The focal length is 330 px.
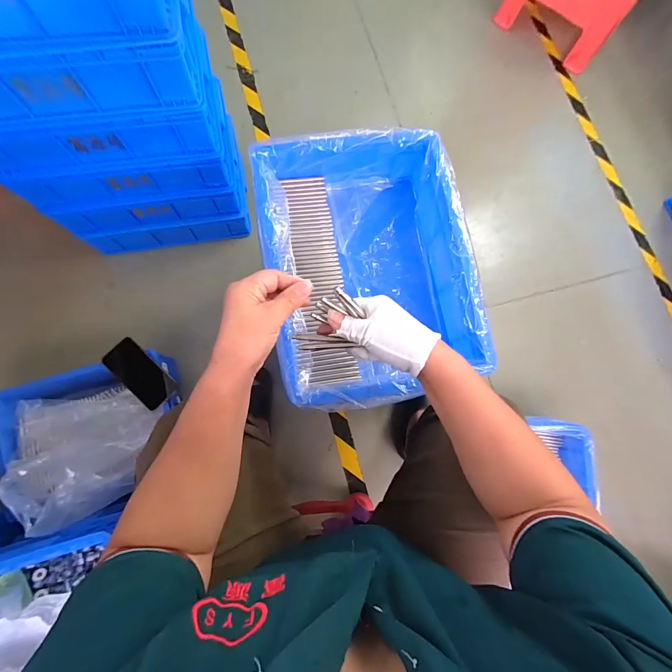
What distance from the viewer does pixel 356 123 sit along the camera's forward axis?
105.6 centimetres

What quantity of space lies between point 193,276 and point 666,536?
4.941 feet

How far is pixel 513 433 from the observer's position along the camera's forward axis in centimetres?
33.8

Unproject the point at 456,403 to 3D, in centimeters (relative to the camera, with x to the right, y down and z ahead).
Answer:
(12.3, 6.9, 33.9)

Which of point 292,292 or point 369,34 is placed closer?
point 292,292

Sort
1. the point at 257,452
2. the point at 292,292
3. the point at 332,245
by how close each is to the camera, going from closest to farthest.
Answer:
the point at 292,292 < the point at 257,452 < the point at 332,245

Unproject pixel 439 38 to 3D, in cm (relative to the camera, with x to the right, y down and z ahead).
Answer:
(33.1, -94.7, 105.2)

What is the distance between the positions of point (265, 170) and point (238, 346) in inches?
13.38

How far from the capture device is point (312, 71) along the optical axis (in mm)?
1053

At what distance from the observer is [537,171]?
1009mm

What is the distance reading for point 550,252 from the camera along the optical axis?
1.01 meters

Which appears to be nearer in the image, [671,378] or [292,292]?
[292,292]

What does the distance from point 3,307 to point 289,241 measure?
0.87m

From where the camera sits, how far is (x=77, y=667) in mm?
185

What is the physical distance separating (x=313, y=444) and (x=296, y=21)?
4.368 feet

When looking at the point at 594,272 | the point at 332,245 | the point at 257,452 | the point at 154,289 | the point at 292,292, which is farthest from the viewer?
the point at 594,272

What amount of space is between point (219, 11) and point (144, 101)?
2.779 ft

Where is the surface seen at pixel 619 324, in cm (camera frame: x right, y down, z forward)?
(78.7, -3.2, 91.5)

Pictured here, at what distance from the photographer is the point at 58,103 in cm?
48.5

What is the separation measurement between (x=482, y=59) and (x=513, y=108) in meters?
0.19

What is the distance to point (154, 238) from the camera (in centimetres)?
85.1

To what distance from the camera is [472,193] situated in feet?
3.25
